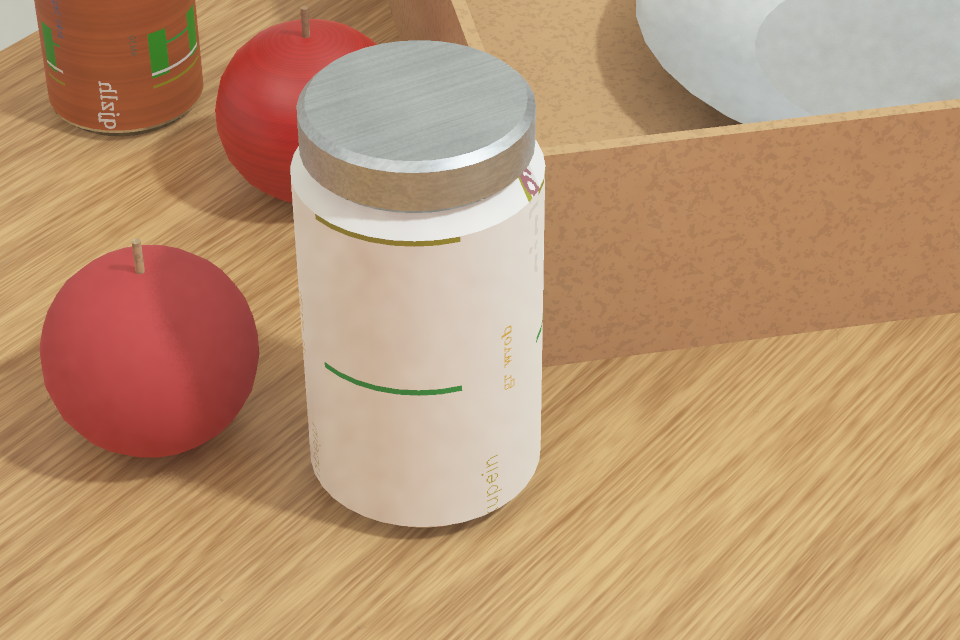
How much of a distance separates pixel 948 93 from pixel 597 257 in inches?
7.38

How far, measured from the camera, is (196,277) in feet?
1.934

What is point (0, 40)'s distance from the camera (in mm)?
2061

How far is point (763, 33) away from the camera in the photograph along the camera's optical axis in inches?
30.55

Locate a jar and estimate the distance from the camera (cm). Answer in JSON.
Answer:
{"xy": [420, 280], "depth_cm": 52.8}

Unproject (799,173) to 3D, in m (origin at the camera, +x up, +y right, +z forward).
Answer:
(0.041, 0.090, 0.616)

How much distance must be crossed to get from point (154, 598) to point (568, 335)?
14.7cm

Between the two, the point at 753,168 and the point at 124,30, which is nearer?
the point at 753,168

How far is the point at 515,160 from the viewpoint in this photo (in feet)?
1.723

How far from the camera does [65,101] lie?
28.83 inches

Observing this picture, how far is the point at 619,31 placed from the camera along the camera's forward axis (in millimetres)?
785

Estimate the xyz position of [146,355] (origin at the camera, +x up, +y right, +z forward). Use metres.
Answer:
(-0.009, -0.088, 0.574)

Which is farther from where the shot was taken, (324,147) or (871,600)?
(871,600)

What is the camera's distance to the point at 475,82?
539mm

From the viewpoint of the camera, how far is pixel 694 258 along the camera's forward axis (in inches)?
24.69

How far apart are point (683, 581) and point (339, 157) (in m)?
0.148

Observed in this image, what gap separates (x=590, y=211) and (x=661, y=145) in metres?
0.028

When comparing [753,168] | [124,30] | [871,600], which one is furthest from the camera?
[124,30]
